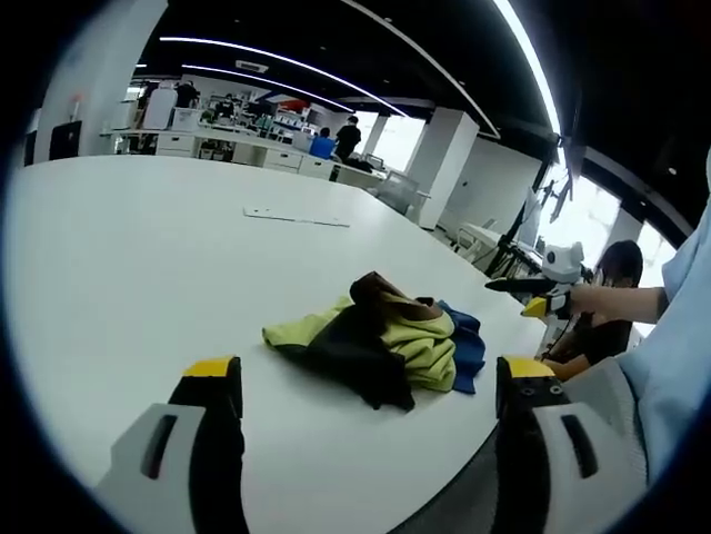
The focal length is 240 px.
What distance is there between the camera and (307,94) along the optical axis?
5.40 m

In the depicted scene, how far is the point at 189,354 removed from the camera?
167 millimetres

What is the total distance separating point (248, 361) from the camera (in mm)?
198

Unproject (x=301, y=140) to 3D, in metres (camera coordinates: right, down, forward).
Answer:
(-0.840, -1.554, 2.676)

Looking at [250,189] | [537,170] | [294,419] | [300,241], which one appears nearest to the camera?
[294,419]

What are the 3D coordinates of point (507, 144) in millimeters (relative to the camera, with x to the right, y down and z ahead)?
(3171, -2630, 4111)

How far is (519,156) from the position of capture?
3942mm

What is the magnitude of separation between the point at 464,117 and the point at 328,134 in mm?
2730

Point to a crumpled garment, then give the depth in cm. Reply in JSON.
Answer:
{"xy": [378, 339], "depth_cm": 24.1}

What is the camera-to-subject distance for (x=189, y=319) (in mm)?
200

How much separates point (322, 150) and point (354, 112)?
194.18 inches

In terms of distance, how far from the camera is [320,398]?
19.6 centimetres

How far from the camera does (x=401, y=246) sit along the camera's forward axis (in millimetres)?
684

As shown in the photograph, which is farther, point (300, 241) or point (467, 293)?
point (467, 293)

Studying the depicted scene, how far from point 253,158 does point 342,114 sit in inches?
186.46

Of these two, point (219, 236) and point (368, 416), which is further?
point (219, 236)

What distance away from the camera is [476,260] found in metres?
2.49

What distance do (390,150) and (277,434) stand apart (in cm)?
651.4

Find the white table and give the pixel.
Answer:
(133, 257)
